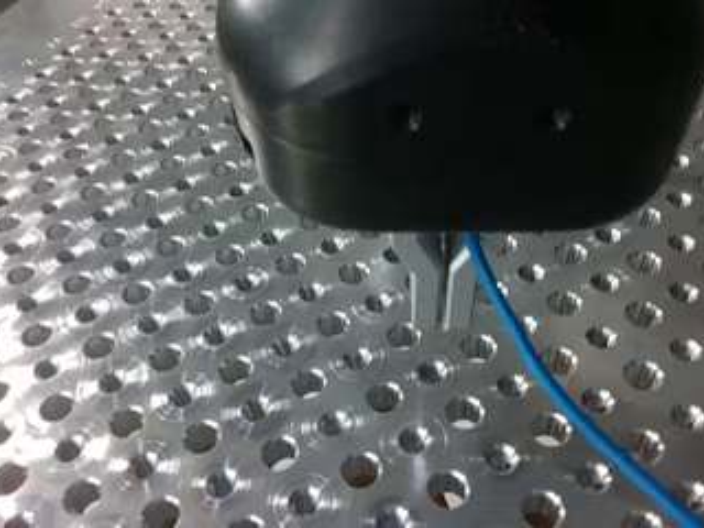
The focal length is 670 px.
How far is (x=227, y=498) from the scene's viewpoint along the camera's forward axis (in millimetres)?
152

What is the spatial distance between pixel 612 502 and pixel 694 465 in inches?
0.83

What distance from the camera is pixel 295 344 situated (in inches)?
7.17

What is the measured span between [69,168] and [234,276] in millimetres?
91

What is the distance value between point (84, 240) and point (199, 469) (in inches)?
3.85

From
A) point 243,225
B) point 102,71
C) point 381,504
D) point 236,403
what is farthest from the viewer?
point 102,71

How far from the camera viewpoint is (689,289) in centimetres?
17.9

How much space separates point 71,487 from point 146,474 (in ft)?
0.06

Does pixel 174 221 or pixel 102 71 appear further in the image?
pixel 102 71

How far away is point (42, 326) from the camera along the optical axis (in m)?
0.20

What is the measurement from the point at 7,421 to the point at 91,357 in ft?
0.08

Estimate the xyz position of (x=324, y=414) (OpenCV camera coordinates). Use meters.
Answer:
(-0.007, 0.037, 0.164)

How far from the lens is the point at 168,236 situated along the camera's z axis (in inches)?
8.59

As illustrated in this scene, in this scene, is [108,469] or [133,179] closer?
[108,469]

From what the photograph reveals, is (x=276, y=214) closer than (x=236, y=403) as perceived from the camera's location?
No

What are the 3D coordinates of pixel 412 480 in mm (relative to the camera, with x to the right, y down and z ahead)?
(14, 49, 149)

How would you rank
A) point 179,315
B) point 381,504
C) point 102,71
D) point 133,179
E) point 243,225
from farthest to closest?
point 102,71 → point 133,179 → point 243,225 → point 179,315 → point 381,504

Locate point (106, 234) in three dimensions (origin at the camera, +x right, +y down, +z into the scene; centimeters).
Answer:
(-7.9, -1.0, 22.3)

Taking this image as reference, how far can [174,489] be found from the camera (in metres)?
0.15

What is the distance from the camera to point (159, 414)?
17.0cm

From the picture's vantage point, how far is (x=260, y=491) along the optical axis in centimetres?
15.2

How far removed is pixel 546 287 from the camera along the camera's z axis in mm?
185

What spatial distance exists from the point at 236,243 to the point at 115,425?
6.7 centimetres
